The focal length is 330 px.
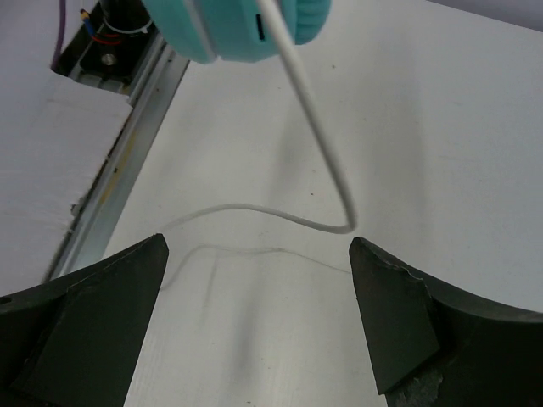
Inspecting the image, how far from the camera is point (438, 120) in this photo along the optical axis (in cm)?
49.7

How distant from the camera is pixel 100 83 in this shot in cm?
44.0

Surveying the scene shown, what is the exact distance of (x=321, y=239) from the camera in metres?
0.386

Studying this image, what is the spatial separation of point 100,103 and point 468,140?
0.518m

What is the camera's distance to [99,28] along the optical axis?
0.465m

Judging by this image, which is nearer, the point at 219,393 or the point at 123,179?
the point at 219,393

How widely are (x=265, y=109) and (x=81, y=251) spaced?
0.286 meters

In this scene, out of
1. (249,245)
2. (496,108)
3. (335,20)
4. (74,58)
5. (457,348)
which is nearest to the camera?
(457,348)

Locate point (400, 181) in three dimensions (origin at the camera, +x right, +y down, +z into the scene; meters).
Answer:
(0.170, -0.036, 0.439)

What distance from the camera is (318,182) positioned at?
41.9cm

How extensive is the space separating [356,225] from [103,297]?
1.100ft

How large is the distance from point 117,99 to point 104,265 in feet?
1.286

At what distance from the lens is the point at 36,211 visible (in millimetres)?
350

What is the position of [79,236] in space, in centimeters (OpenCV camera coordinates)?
(-20.5, 2.9, 35.2)

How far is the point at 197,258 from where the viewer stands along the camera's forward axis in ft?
1.168

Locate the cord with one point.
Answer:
(314, 119)

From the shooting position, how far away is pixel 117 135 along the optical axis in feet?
1.336

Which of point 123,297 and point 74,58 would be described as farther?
point 74,58
